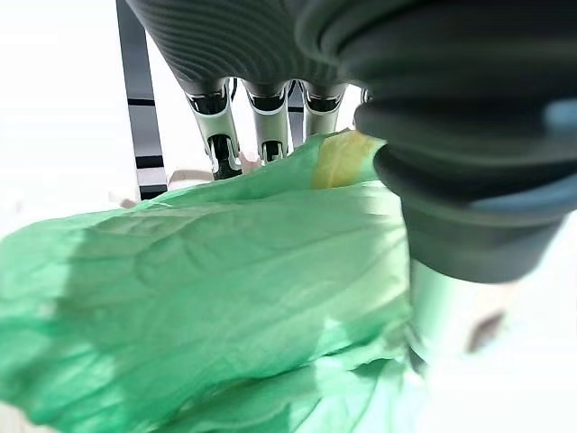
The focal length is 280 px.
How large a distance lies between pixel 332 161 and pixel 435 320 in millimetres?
73

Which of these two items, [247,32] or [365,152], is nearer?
[247,32]

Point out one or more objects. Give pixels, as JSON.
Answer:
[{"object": "green cabbage leaf", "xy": [225, 288]}]

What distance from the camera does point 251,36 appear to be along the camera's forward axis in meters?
0.065

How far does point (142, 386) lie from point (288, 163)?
0.099 m

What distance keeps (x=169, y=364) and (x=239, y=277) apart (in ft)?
0.125

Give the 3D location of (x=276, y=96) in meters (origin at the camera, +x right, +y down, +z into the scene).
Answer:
(-0.007, -0.055, 0.113)

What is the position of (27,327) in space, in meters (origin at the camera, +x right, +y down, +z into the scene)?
(-0.088, 0.031, 0.093)

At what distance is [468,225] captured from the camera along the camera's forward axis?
61 mm

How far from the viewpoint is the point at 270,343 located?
10.5cm

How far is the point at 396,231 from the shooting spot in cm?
11.3

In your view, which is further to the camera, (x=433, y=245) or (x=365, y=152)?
(x=365, y=152)

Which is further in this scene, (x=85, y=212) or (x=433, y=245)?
(x=85, y=212)

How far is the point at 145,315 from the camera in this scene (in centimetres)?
10.1

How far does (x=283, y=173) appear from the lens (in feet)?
0.397

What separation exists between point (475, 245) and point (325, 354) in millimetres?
71

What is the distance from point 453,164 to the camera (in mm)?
55

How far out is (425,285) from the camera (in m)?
0.081
